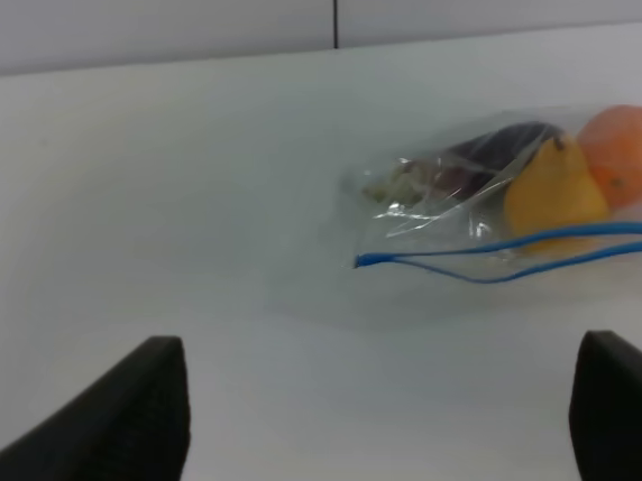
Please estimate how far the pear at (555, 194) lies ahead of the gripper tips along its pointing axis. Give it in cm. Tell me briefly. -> Looks like 34.2cm.
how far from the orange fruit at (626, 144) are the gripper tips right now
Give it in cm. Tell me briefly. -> 40.9cm away.
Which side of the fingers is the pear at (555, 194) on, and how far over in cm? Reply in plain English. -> 13.1cm to the right to line up with the pear at (555, 194).
